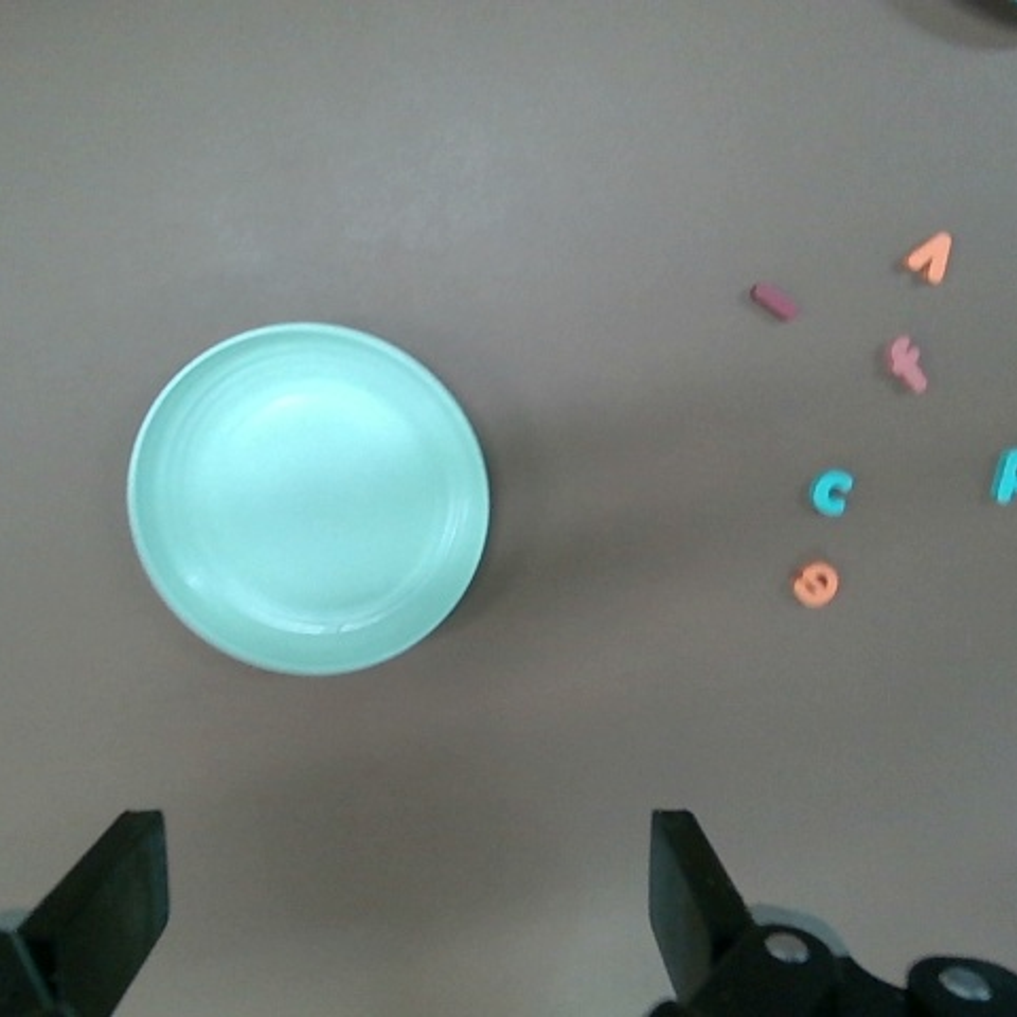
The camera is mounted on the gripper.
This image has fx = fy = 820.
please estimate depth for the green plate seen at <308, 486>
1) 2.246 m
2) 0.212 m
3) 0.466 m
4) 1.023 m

3) 0.466 m

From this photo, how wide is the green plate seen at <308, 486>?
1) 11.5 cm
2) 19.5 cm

2) 19.5 cm

